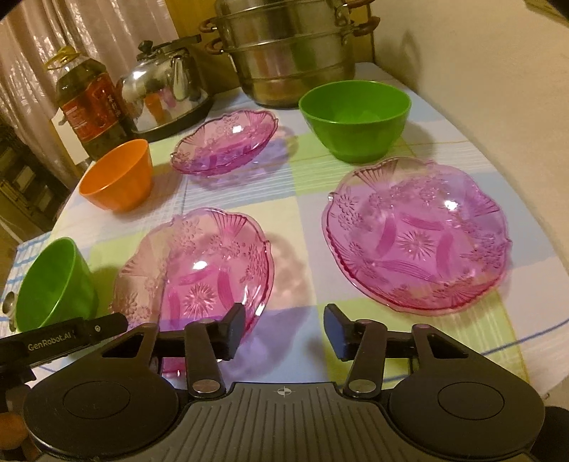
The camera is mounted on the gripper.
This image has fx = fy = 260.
> Do you think pixel (x=76, y=169) or pixel (x=272, y=48) is closer to the camera?
pixel (x=272, y=48)
> Do you think pixel (x=189, y=195) or pixel (x=269, y=357) is closer to the camera?
pixel (x=269, y=357)
> Do you think pixel (x=196, y=161) or pixel (x=201, y=213) is closer to the camera?
pixel (x=201, y=213)
> If you measured straight from pixel (x=201, y=213) to pixel (x=160, y=177) with a ruler, what would you get in metres?
0.232
> need distance pixel (x=269, y=357) to pixel (x=272, y=48)
(Unit: metres)
0.482
